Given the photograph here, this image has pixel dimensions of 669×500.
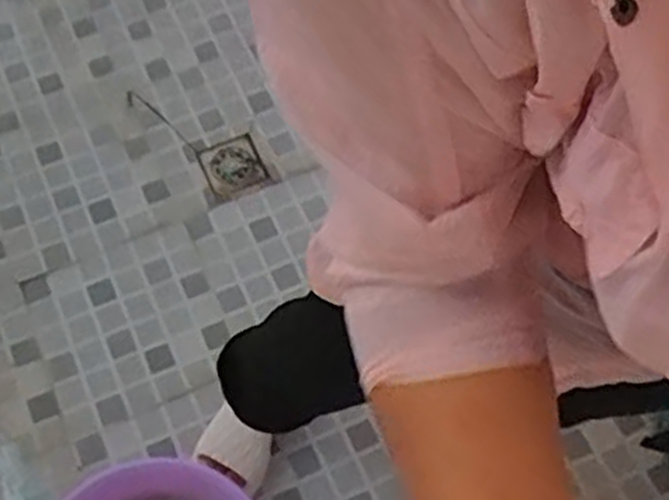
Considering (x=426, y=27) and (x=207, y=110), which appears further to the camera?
(x=207, y=110)

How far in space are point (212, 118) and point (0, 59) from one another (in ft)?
1.346

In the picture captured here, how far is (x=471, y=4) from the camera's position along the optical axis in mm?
233

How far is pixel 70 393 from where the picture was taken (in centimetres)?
137.4

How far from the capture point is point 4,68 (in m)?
1.571

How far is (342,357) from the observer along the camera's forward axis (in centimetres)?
121.0

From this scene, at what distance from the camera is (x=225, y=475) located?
1.303 metres

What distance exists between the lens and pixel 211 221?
1.501 meters

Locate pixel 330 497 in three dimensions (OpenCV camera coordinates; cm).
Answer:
(-0.6, 38.3, 132.5)

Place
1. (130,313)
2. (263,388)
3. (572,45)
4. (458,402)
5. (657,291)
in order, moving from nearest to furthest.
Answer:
(572,45) < (657,291) < (458,402) < (263,388) < (130,313)

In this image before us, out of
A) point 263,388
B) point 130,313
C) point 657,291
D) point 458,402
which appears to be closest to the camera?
point 657,291

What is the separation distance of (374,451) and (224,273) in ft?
1.276

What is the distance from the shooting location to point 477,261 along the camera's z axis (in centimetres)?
35.4

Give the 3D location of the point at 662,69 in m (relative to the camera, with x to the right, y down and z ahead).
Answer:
(0.084, -0.046, 0.224)

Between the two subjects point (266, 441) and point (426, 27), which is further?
point (266, 441)

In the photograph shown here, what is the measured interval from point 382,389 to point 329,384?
0.847 metres

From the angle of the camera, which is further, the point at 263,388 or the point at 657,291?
the point at 263,388

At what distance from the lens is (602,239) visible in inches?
11.15

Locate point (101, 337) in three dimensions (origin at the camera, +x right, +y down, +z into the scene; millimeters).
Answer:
(-385, 145, 1406)

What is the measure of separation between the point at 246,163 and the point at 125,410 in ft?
1.576

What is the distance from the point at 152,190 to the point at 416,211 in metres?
1.219

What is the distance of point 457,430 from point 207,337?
1.113 m

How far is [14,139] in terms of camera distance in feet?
5.048
